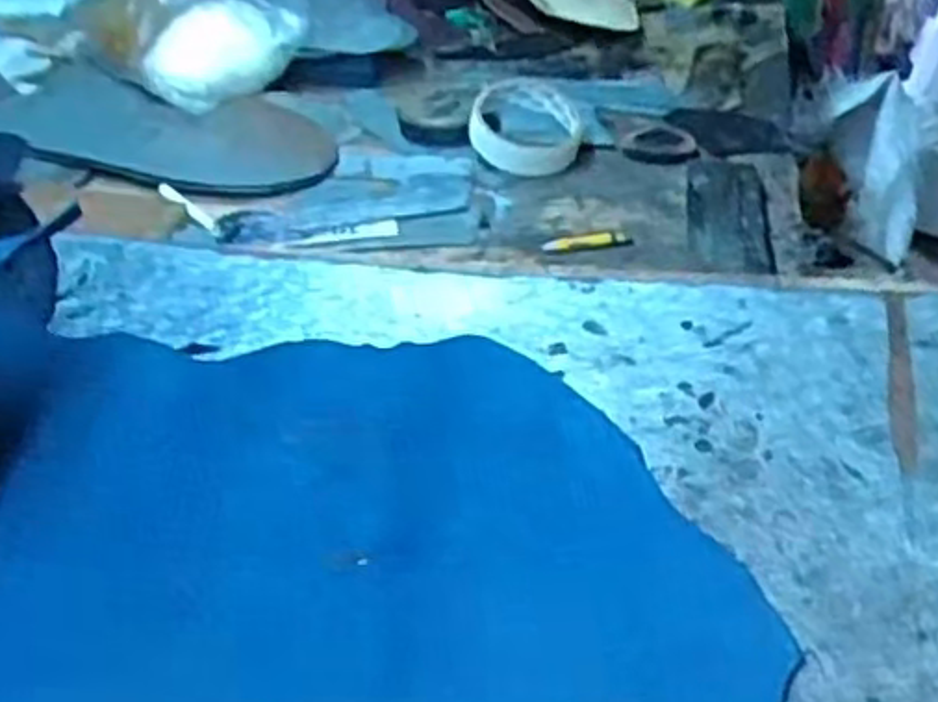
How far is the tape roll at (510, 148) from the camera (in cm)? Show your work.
Opposite edges: (468, 128), (584, 128)
Actual size ≈ 9.0 cm
Size in the image = 584 - 468 = 116 px
Focal length ≈ 1120 px
Distance from the camera = focal length · actual size / size in the image = 1120 · 9.0 / 116 = 86.9 cm
